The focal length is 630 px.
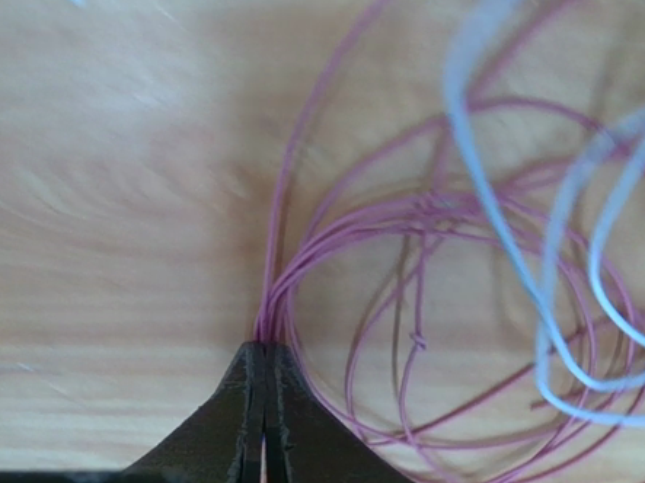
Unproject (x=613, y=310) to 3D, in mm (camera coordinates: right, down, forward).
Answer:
(66, 16, 149)

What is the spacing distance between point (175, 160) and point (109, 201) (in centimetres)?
1.7

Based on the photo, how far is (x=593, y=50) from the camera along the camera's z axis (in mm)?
124

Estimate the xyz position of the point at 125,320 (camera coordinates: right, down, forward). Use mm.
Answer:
(-47, 19, 144)

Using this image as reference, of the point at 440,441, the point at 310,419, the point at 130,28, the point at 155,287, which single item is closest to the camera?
the point at 310,419

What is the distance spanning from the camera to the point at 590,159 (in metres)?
0.133

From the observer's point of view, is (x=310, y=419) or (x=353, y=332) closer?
(x=310, y=419)

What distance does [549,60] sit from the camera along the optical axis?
0.124m

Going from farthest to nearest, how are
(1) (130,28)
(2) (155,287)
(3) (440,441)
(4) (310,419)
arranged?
(3) (440,441)
(2) (155,287)
(1) (130,28)
(4) (310,419)

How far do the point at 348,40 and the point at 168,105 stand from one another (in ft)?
0.121

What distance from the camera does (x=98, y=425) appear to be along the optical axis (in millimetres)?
158

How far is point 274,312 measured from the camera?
0.145m

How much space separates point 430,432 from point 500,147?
0.250 feet

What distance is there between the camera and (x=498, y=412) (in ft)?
0.529

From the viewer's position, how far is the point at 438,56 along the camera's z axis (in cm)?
12.2

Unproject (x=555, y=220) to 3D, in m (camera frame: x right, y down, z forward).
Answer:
(0.049, -0.004, 0.138)

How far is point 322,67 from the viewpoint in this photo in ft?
0.401

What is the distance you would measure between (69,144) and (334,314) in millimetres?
69

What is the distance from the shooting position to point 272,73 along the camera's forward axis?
0.400 ft

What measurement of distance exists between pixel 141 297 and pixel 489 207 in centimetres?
7.9

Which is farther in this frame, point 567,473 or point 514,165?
point 567,473

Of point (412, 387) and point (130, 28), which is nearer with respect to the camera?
point (130, 28)

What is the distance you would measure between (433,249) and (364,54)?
44 millimetres
